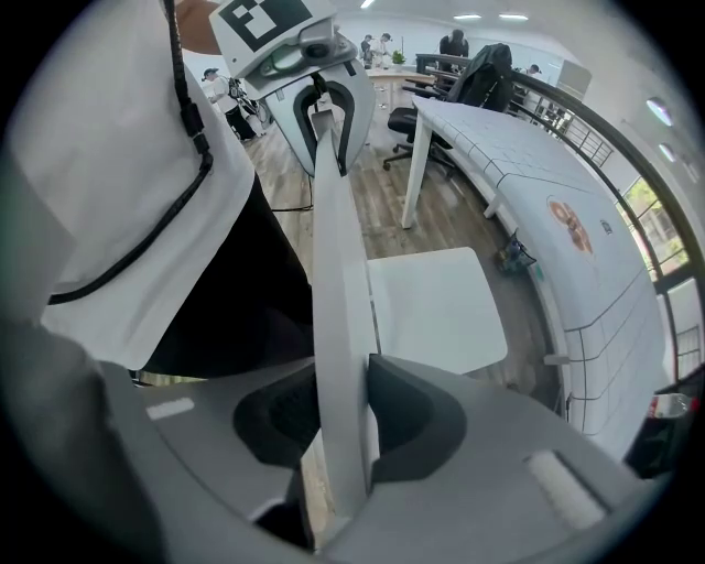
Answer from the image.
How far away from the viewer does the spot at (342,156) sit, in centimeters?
14.9 cm.

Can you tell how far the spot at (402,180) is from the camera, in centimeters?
132.9 cm.

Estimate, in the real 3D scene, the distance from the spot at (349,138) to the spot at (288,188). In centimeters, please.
162.3 cm.

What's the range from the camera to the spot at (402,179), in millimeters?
1334 mm.

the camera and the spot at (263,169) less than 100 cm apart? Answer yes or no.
No.

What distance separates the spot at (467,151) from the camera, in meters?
0.302 m.

